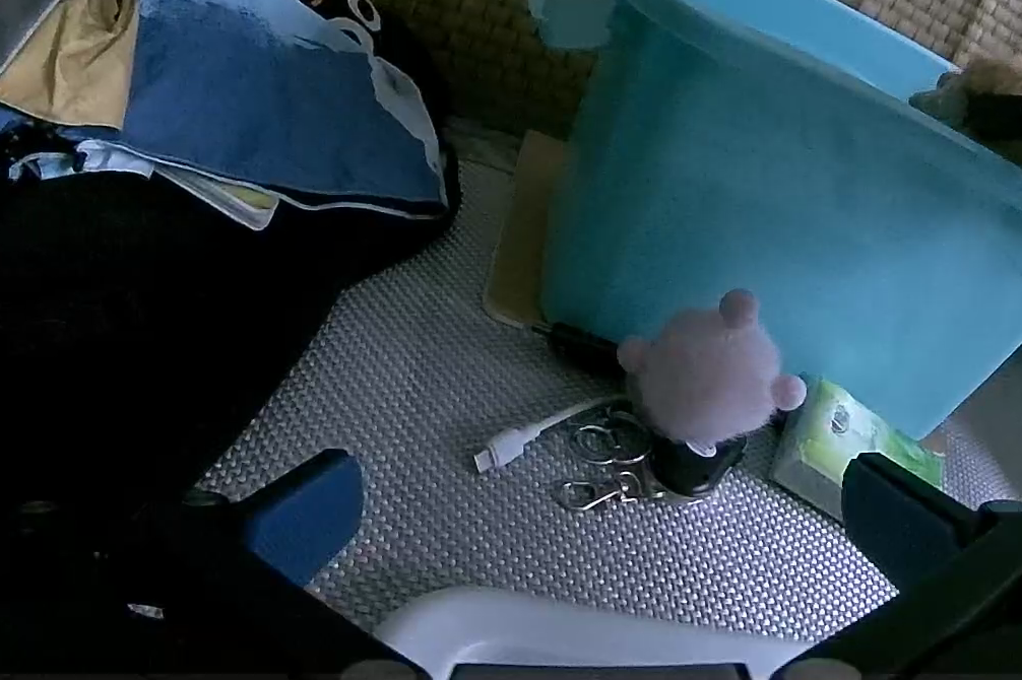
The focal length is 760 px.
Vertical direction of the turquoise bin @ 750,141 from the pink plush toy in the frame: up
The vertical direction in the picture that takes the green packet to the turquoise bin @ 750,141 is up.
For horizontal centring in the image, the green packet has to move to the left.
